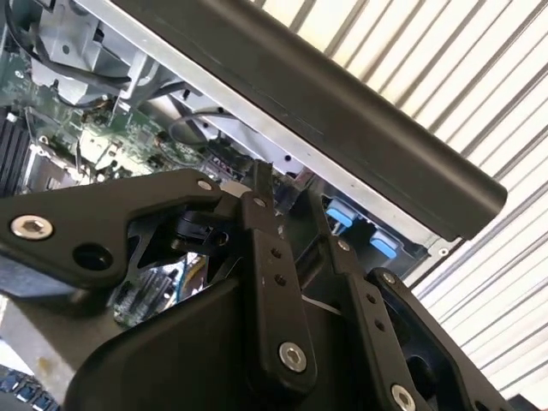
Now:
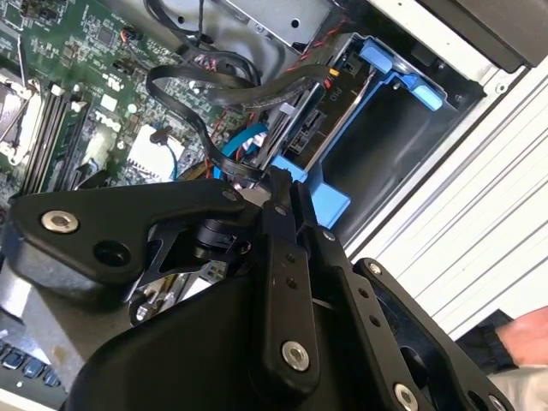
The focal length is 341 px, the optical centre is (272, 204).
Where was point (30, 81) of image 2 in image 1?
[82, 167]
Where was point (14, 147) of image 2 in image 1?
hidden
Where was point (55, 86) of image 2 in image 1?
[100, 175]
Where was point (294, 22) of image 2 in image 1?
[287, 157]
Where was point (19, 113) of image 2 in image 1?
hidden
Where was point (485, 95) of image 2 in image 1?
[430, 255]
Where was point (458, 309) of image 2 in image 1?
hidden
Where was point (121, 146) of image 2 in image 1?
hidden
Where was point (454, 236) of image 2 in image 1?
[454, 325]
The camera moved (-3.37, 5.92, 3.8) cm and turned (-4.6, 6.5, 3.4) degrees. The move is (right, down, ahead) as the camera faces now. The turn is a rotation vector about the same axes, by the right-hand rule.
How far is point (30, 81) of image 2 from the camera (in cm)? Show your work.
Same point in image 1: (82, 167)
Lens distortion: small
Without the rotation = (82, 167) rotated by (4.6, -6.5, -3.4) degrees = (22, 149)
Shift in y = 149 - 81 = 68 px
Pixels from centre = 149 - 204 = -55 px
Depth = (focal length * move down - pixels from centre * move ahead) / shift = (341 * 5.92 - (-55) * 3.8) / 68 = (2018.72 - (-209)) / 68 = 2227.72 / 68 = 32.8 cm
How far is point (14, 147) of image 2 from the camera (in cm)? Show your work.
Same point in image 1: hidden, so can't triangulate
Depth ≈ 35.1 cm
